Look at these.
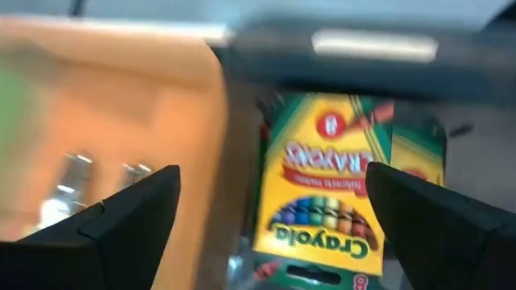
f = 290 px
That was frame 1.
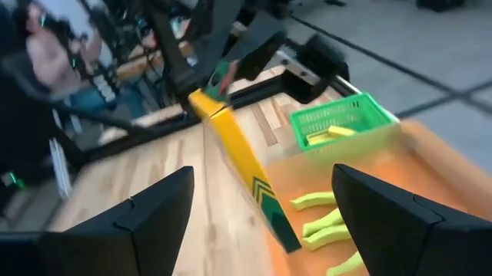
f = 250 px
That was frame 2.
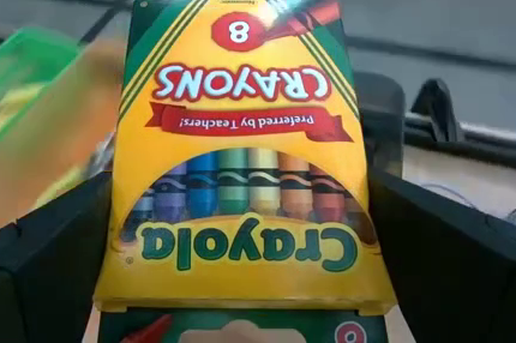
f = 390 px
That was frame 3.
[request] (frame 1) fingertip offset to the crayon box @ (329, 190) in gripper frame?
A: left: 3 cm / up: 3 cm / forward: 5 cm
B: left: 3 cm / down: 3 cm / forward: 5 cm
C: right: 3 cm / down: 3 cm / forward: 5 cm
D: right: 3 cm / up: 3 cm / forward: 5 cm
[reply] C
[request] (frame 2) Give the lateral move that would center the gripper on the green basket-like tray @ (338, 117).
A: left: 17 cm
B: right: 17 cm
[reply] B
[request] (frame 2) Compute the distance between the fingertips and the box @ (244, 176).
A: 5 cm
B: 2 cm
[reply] B
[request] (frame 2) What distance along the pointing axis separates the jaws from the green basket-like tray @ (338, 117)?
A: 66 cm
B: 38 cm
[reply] B
